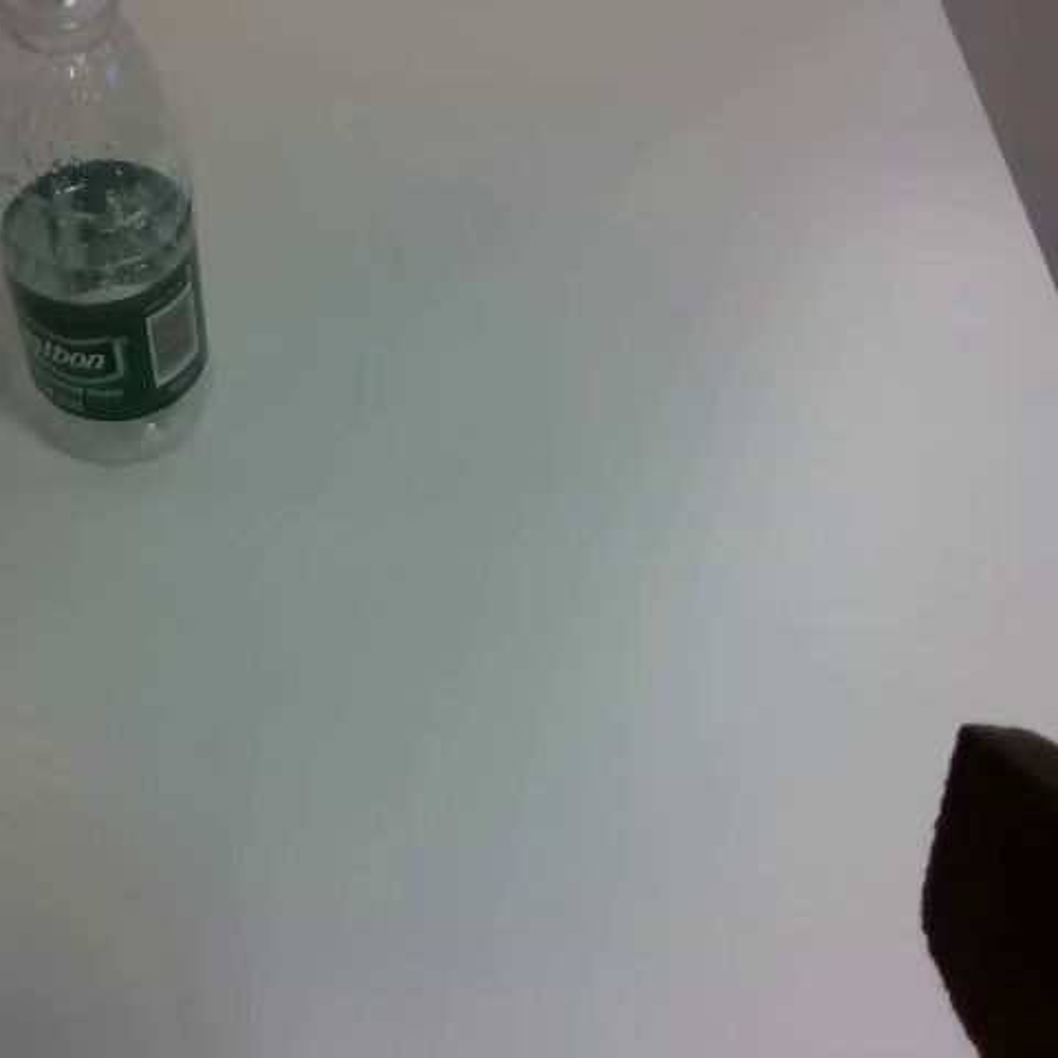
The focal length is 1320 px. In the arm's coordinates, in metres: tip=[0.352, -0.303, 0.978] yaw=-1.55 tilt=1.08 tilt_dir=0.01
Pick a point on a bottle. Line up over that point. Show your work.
Bottle: pixel (100, 289)
Spot straight below the gripper: below the image
Offset right in the image ≈ -0.071 m
Offset up in the image ≈ 0.244 m
Image right, in the arm's axes = (cos(yaw), sin(yaw)) = (cos(-1.55), sin(-1.55)) = (0.021, -1.000)
Image up, in the arm's axes = (-sin(yaw), cos(yaw)) = (1.000, 0.021)
Move = offset right · image right + offset up · image up = -0.071 · (0.021, -1.000) + 0.244 · (1.000, 0.021) = (0.243, 0.076) m
Goal = tip + move = (0.352, -0.303) + (0.243, 0.076) = (0.595, -0.227) m
Length of the move = √(0.243² + 0.076²) = 0.255 m
Lined up already (within 0.02 m)? 0.255 ≥ 0.02, so no
